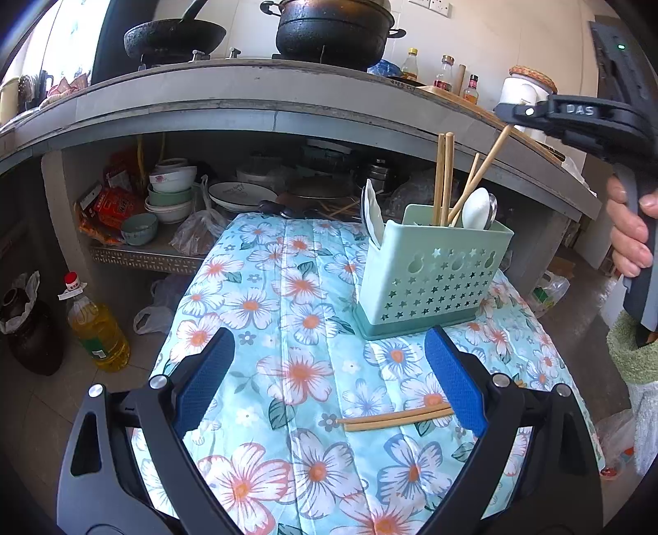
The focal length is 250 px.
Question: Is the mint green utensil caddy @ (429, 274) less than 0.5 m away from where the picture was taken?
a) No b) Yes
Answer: b)

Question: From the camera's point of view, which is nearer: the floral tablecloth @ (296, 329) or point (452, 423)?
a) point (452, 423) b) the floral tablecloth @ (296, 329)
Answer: a)

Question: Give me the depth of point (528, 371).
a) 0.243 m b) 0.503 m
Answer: a)

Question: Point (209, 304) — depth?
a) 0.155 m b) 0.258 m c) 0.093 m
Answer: b)

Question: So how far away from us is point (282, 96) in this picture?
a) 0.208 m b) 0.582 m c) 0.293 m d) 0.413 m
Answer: c)

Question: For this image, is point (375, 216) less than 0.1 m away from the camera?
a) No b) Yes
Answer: a)

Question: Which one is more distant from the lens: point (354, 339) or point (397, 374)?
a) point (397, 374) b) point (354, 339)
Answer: b)

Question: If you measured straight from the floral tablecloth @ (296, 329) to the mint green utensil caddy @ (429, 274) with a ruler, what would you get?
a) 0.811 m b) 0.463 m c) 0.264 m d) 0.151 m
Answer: d)

